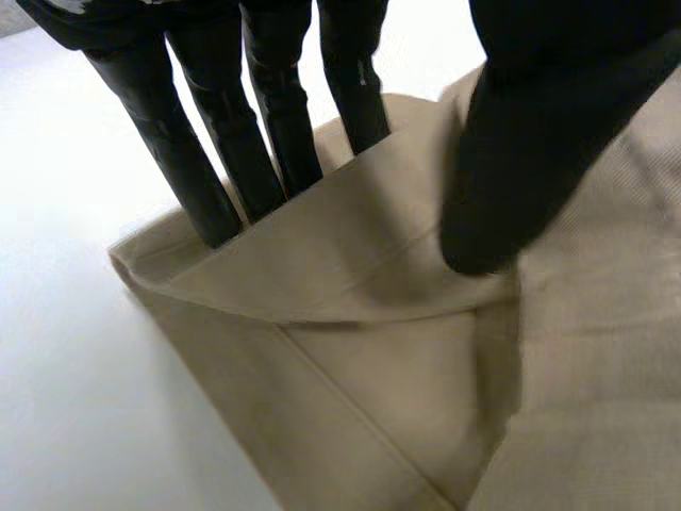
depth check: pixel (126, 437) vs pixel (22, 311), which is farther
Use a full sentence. Between pixel (126, 437) and pixel (22, 311), the object deeper in the scene is pixel (22, 311).
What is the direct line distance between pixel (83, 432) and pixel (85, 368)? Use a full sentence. Measured in 3D, the distance from pixel (83, 432) to pixel (85, 368) is 0.030 meters.
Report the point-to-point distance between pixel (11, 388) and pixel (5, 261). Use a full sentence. Pixel (11, 388) and pixel (5, 261) are 0.087 meters apart.
